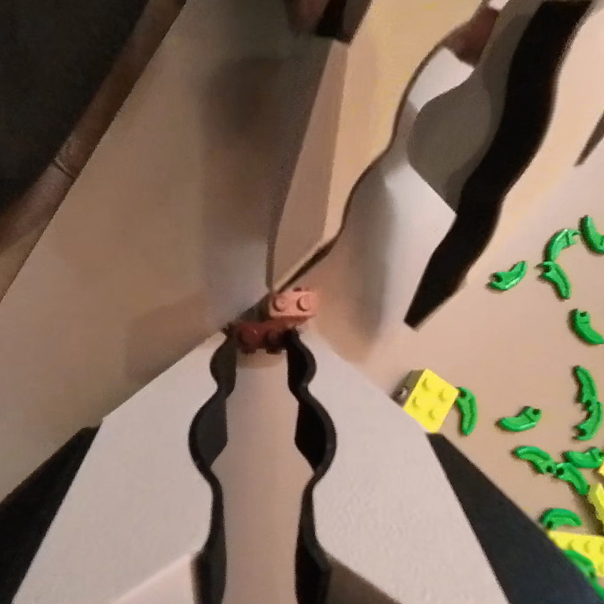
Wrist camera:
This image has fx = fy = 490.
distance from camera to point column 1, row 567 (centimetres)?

6.0

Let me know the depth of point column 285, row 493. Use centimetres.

16.9

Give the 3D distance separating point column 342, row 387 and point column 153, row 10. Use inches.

6.5

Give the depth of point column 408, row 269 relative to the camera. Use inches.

7.9

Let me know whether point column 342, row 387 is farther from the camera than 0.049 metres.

yep

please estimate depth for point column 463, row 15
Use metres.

0.124

